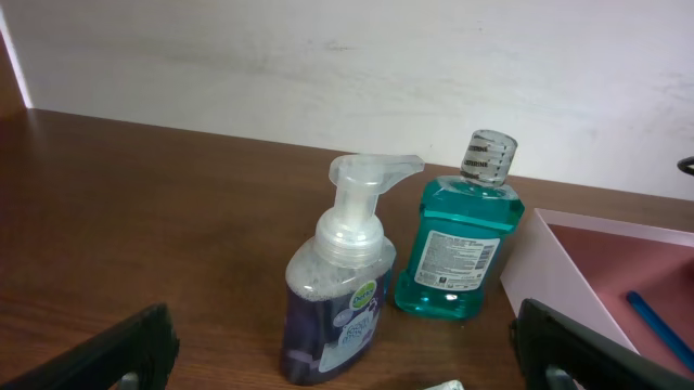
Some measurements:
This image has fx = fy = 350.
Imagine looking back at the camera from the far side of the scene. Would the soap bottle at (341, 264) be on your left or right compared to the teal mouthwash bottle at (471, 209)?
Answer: Right.
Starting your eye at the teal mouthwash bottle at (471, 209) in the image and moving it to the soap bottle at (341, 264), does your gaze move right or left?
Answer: Left.
